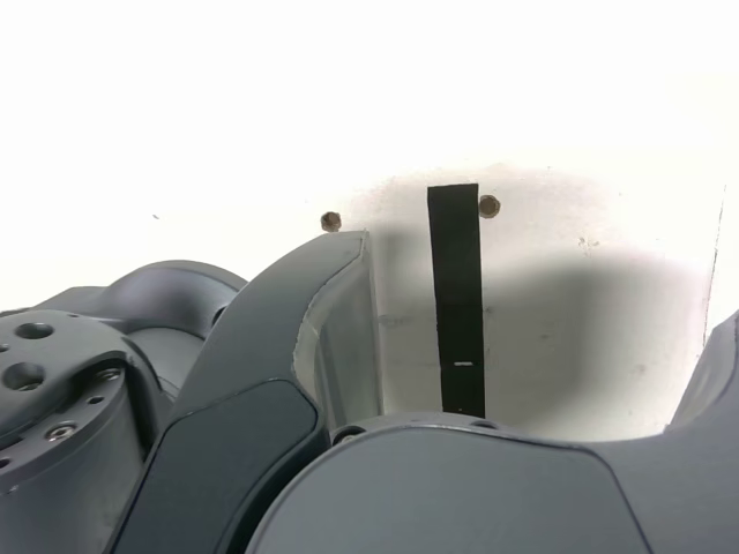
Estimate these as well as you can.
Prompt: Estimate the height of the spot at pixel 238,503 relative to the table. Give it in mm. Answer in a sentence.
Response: Its height is 140 millimeters.

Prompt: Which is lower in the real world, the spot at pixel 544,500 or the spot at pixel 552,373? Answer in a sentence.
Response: It's the spot at pixel 552,373.

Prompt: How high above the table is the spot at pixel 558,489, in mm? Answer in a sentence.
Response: Its height is 140 millimeters.

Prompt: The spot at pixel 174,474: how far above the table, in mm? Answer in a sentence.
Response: Its height is 136 millimeters.

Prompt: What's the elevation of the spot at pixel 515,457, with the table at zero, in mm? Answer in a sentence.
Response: Its height is 136 millimeters.

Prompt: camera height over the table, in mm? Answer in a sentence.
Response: It's 182 millimeters up.

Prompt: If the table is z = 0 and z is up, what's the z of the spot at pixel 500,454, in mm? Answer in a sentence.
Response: It's 136 millimeters up.

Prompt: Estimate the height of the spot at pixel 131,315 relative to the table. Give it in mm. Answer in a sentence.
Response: It's 28 millimeters up.

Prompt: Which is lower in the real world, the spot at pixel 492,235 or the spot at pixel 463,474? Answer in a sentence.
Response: It's the spot at pixel 492,235.

